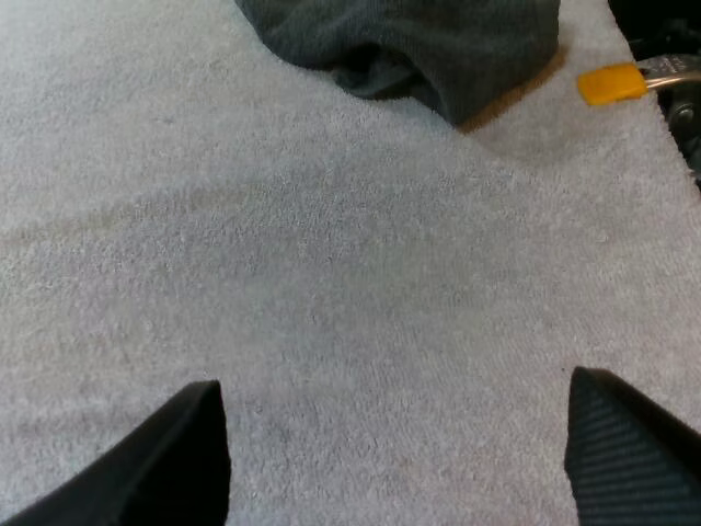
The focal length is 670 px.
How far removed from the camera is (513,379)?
295 mm

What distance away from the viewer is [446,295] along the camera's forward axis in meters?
0.33

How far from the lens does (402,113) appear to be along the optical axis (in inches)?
16.32

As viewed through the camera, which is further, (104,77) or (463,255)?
(104,77)

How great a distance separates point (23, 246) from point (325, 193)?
0.604 ft

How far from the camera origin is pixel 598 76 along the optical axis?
15.68 inches

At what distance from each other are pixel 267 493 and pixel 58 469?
0.331ft

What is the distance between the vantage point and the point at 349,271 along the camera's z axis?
0.35 metres

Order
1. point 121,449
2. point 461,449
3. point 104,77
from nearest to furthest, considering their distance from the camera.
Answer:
1. point 121,449
2. point 461,449
3. point 104,77

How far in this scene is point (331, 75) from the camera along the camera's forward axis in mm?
450

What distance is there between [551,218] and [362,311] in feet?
0.36

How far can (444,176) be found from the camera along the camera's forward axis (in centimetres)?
37.6

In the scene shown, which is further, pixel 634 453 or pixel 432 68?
pixel 432 68

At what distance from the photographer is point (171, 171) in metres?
0.42

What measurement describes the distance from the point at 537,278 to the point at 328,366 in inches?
4.32

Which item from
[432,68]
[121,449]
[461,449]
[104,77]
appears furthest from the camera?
[104,77]

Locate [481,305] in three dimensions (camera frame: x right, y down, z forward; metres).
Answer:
(0.059, 0.015, 0.321)

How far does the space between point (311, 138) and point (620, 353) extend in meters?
0.22

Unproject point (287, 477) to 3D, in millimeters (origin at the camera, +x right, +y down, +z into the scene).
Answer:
(-30, 86, 284)

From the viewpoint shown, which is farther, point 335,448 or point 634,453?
point 335,448

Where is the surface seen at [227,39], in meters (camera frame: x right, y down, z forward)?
(-0.097, -0.174, 0.499)

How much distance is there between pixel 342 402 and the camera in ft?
0.99

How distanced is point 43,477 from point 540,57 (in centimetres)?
34.4
